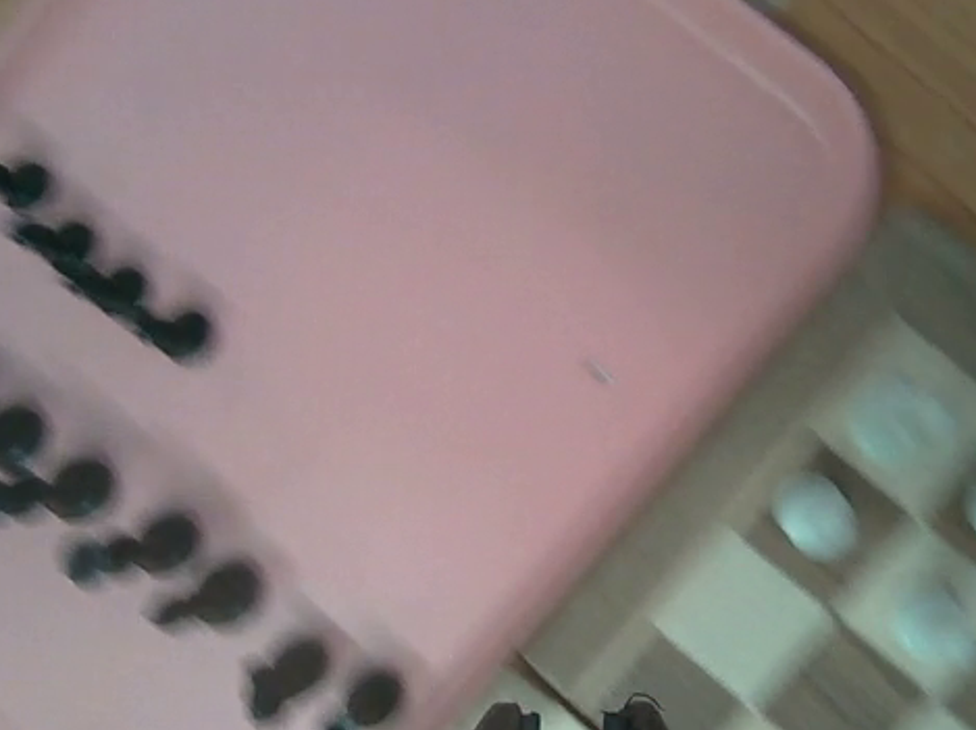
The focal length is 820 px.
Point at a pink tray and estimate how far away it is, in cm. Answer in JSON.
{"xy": [494, 219], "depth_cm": 22.3}
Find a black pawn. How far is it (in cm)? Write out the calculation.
Pixel: (286, 676)
Edge pixels: (249, 704), (327, 649)
Size in pixels = sqrt((327 - 249)^2 + (704 - 649)^2) = 95 px
Actual size: about 2.6 cm
Depth = focal length * actual size / size in pixels = 820 * 2.6 / 95 = 22.4 cm
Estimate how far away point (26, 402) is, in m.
0.241
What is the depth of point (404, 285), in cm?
22.7
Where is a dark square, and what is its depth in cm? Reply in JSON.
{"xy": [850, 697], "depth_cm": 19.4}
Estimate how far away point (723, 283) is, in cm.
21.5
